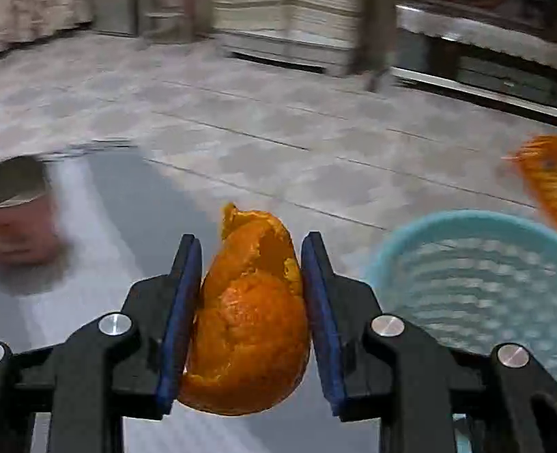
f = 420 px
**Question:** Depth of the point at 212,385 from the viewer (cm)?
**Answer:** The depth is 9.0 cm.

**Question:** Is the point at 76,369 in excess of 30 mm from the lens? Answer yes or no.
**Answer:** yes

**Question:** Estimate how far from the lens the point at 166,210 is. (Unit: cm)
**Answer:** About 37.0 cm.

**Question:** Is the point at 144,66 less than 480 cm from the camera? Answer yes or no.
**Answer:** yes

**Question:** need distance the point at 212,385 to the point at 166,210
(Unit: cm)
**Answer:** They're about 29.8 cm apart.

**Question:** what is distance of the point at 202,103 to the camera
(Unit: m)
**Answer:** It's about 1.667 m away.

